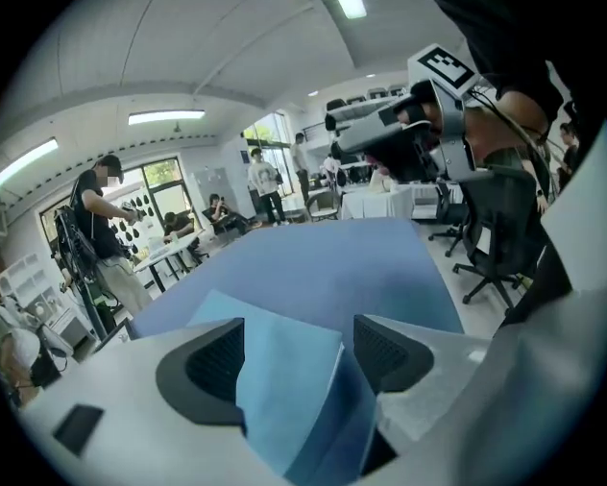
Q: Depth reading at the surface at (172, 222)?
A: 2.2 m.
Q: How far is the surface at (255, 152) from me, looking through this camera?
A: The surface at (255, 152) sits about 2.6 m away.
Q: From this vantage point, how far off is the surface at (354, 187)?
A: I'd say 2.1 m.
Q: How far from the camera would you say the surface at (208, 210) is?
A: Maybe 2.8 m.
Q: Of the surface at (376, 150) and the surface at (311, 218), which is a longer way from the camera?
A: Looks like the surface at (311, 218).
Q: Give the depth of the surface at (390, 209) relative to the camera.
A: Approximately 1.4 m.
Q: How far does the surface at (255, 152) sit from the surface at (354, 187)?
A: Estimated: 2.1 m.
